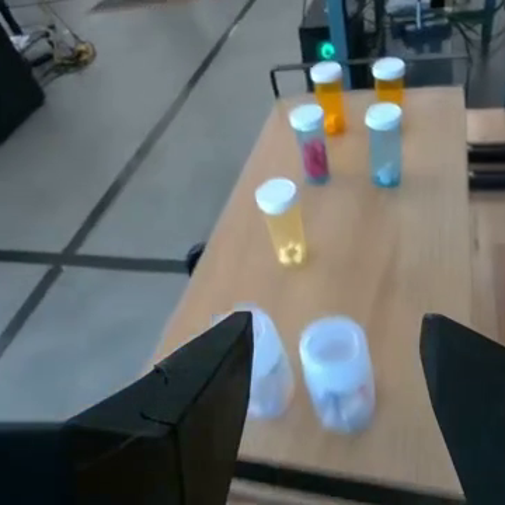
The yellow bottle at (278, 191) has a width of 2.2 cm.
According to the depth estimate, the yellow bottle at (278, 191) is 28.6 cm from the camera.
